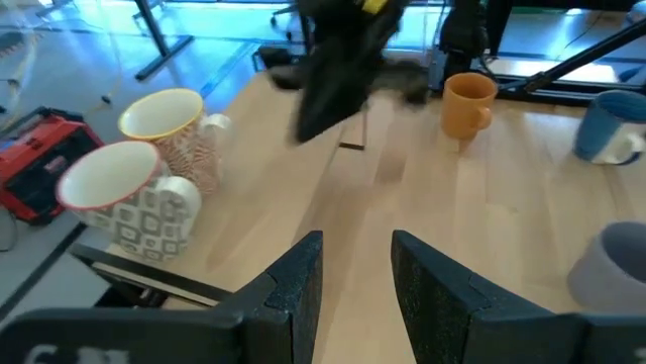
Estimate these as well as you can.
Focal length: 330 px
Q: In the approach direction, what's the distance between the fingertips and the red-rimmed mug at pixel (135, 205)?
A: About 5.8 in.
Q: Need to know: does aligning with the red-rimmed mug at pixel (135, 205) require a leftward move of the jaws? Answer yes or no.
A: Yes.
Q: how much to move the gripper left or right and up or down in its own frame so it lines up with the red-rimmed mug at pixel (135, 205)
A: Left 6.6 in; down 2.0 in.
